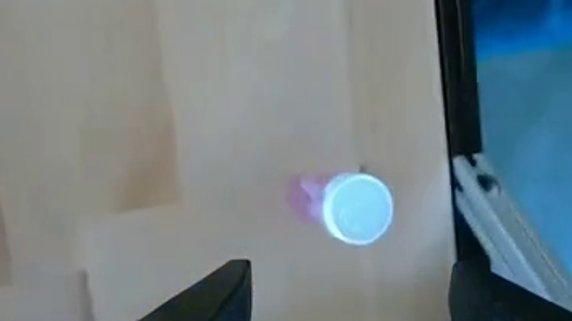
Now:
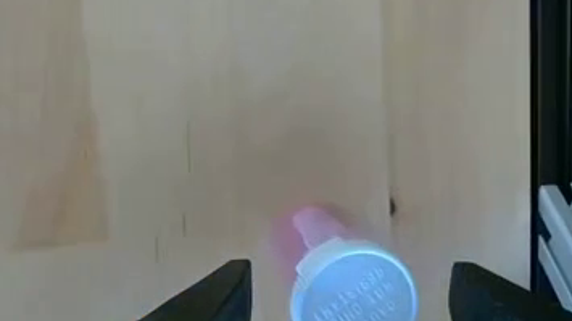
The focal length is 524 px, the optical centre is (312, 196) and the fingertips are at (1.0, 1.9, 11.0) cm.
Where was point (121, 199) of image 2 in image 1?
[191, 175]
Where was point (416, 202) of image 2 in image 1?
[376, 166]
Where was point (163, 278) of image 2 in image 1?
[219, 228]
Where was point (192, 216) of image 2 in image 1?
[237, 184]
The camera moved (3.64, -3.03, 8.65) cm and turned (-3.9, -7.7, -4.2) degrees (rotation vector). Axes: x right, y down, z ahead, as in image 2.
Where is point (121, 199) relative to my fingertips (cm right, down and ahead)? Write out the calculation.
In image 1: (191, 175)
Lens distortion: small
With the camera's turn undone = (191, 175) rotated by (3.9, 7.7, 4.2) degrees = (266, 134)
Disparity in x = 266 - 121 = 145 px
Pixels from centre = 266 - 312 = -46 px
Depth = (focal length * move right - pixels from centre * move ahead) / disparity = (524 * 3.64 - (-46) * 8.65) / 145 = (1907.36 - (-397.9)) / 145 = 2305.26 / 145 = 15.9 cm
Right of the camera = (x - centre x) * depth / focal length = (121 - 312) * 15.9 / 524 = -5.8 cm
Down from the camera = (y - centre y) * depth / focal length = (199 - 196) * 15.9 / 524 = 0.1 cm
Offset = (right, down, depth) - fingertips = (-5.8, 0.1, 15.9) - (1.0, 1.9, 11.0) = (-6.8, -1.8, 4.9) cm
Is that point where the fingertips would close? no
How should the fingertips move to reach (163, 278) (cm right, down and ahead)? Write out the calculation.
In image 1: (219, 228)
Lens distortion: small
With the camera's turn undone = (219, 228) rotated by (3.9, 7.7, 4.2) degrees = (290, 188)
Disparity in x = 290 - 163 = 127 px
Pixels from centre = 290 - 312 = -22 px
Depth = (focal length * move right - pixels from centre * move ahead) / disparity = (524 * 3.64 - (-22) * 8.65) / 127 = (1907.36 - (-190.3)) / 127 = 2097.66 / 127 = 16.5 cm
Right of the camera = (x - centre x) * depth / focal length = (163 - 312) * 16.5 / 524 = -4.7 cm
Down from the camera = (y - centre y) * depth / focal length = (278 - 196) * 16.5 / 524 = 2.6 cm
Offset = (right, down, depth) - fingertips = (-4.7, 2.6, 16.5) - (1.0, 1.9, 11.0) = (-5.7, 0.7, 5.5) cm
Is that point where the fingertips would close? no
